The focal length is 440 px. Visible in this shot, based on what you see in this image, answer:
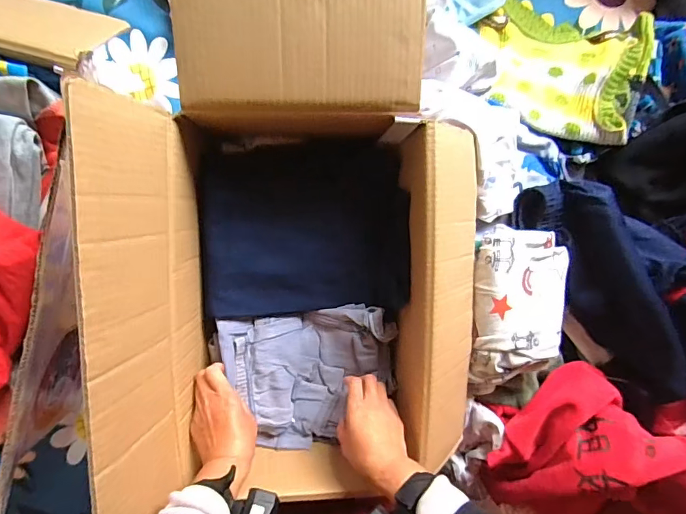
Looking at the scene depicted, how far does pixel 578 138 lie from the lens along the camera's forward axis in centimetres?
65.2

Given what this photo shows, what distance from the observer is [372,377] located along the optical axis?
584 millimetres

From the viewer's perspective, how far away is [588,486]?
58.2cm

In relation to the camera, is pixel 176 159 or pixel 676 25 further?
pixel 676 25

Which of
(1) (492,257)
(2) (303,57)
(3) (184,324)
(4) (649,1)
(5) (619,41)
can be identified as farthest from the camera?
(4) (649,1)

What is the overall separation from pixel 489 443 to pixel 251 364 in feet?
1.255

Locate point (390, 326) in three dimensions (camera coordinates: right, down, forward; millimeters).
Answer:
(67, 99, 624)

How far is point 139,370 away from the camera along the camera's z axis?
1.436 ft

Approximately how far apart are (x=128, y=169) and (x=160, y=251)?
0.096m

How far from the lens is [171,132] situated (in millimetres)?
471

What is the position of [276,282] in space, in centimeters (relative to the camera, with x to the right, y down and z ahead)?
(-9.2, 3.5, 60.3)

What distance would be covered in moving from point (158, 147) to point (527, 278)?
0.488m

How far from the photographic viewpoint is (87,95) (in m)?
0.352

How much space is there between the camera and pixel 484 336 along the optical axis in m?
0.615

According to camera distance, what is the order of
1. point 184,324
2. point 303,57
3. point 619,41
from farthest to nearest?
1. point 619,41
2. point 184,324
3. point 303,57

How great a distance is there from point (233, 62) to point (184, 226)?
195 mm

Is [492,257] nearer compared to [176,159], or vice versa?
[176,159]

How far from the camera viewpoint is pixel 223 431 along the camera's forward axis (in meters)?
0.509

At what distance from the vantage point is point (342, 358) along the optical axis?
637mm

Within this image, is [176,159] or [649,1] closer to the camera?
[176,159]

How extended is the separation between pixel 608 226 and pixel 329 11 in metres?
0.473

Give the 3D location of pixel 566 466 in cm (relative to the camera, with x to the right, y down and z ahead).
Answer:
(30.7, 28.6, 60.0)

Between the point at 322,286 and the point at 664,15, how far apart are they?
751mm
